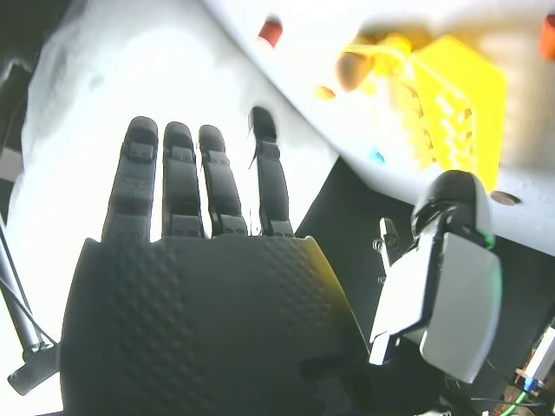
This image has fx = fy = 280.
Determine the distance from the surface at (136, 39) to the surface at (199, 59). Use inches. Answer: I'd say 4.1 in.
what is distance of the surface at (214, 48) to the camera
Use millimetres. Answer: Maybe 495 mm.
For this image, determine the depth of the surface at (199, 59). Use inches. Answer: That's 19.0 in.
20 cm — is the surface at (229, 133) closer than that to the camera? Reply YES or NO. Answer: NO.
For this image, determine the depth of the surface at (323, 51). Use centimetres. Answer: Approximately 38.9 cm.
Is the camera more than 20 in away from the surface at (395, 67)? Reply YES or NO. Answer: NO.
